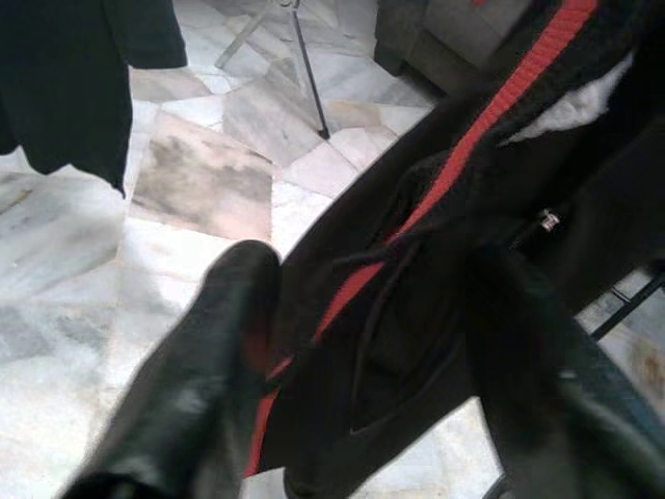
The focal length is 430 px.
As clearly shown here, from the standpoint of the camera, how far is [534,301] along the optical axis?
0.072 m

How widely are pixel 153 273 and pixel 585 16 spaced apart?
2.947 feet

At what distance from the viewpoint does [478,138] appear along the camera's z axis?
0.070 m

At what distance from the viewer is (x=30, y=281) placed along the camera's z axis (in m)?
0.786

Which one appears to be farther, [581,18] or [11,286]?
[11,286]

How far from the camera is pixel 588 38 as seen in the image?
0.212 feet

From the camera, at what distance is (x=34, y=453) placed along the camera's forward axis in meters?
0.633

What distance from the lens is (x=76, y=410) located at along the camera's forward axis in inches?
26.81

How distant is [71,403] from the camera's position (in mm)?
685

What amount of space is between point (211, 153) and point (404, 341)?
1089mm

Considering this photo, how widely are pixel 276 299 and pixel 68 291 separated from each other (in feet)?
2.845

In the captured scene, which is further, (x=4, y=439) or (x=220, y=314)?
(x=4, y=439)

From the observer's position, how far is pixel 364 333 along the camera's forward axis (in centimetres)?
10.4

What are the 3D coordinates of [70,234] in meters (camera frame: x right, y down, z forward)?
(-0.551, -0.032, 0.862)

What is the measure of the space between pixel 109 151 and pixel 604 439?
76.3 cm

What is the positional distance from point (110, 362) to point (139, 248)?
246 mm

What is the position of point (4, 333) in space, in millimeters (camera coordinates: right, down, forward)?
(-572, 143, 720)

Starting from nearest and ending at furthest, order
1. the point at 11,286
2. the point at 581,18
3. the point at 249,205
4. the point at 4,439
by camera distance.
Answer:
the point at 581,18 < the point at 4,439 < the point at 11,286 < the point at 249,205

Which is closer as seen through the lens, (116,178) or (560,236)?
(560,236)

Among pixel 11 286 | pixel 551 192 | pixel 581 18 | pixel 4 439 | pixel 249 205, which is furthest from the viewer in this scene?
pixel 249 205

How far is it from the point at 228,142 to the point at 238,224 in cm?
28.6

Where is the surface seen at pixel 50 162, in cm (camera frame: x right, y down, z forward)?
(-48.0, -14.5, 69.9)

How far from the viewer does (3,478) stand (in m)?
0.608
